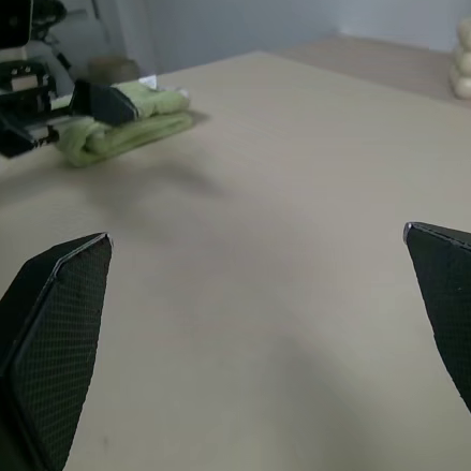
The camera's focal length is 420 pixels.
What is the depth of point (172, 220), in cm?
34.2
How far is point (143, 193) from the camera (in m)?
0.389
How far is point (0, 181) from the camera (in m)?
0.445
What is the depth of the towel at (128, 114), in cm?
47.9
